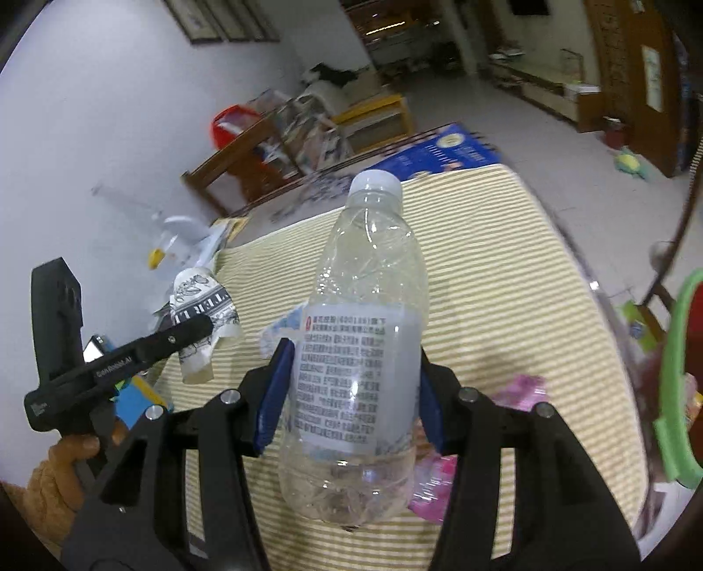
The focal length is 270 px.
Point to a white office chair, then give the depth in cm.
This image doesn't seem to have a white office chair in it.

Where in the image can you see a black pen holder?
This photo doesn't show any black pen holder.

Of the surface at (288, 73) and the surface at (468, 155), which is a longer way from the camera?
The surface at (288, 73) is further away.

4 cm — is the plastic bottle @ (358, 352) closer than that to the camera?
nope

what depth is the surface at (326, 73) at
About 262 cm from the camera.

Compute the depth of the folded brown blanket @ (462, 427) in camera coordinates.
I can't answer that: there isn't a folded brown blanket in the photo.

